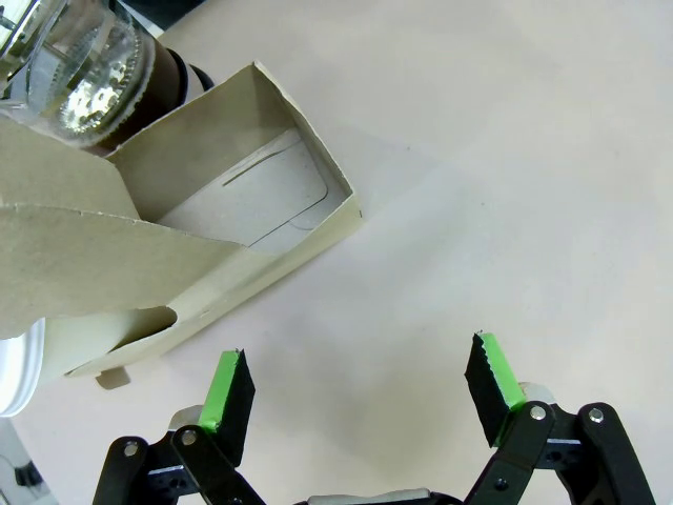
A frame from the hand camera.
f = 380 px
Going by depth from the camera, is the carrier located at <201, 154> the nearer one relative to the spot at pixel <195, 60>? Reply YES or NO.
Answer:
YES.
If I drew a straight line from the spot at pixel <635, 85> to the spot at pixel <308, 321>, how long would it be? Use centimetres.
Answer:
31.6cm.
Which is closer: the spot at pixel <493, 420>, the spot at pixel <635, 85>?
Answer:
The spot at pixel <493, 420>.
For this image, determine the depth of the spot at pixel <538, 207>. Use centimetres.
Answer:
22.4cm.
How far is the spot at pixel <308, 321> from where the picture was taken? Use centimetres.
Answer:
24.1cm.
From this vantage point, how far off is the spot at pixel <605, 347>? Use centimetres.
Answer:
21.2cm.
